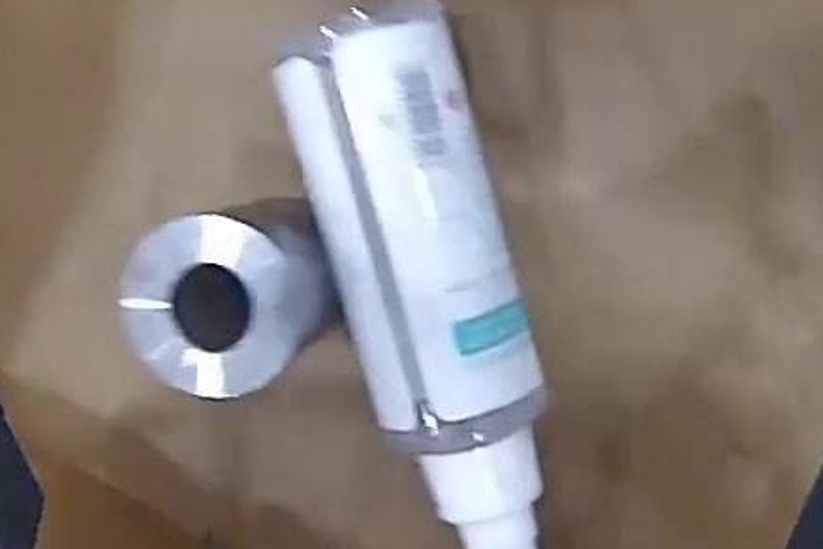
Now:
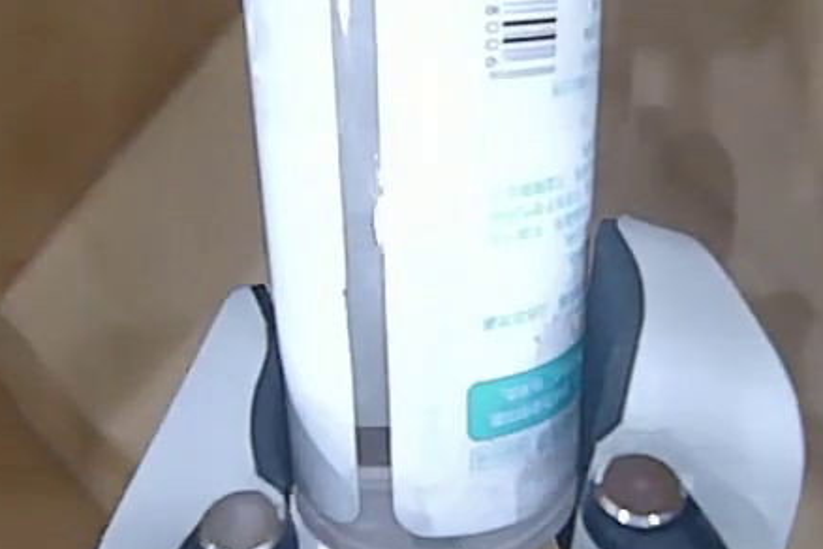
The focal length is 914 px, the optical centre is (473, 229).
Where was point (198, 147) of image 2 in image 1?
[12, 91]
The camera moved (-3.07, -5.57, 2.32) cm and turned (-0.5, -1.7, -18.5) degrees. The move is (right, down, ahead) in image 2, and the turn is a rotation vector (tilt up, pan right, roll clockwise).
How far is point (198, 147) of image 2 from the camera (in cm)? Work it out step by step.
Match in image 1: (12, 91)
Lens distortion: small
With the camera's turn undone = (12, 91) rotated by (0.5, 1.7, 18.5) degrees = (112, -48)
Shift in y = -48 - 147 = -195 px
Pixels from centre = -48 - 229 = -277 px
Depth = (focal length · move down - pixels from centre · move ahead) / shift = (914 · (-5.57) - (-277) · 2.32) / (-195) = (-5090.98 - (-642.64)) / (-195) = -4448.34 / (-195) = 22.8 cm
